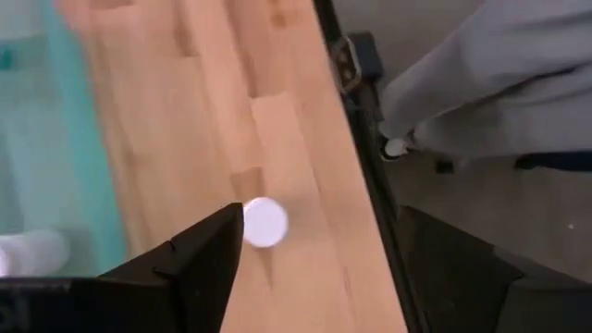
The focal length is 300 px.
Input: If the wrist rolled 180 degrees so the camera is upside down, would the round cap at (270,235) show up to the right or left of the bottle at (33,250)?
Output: Left.
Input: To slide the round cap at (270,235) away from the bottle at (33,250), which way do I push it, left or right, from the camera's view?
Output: Right.
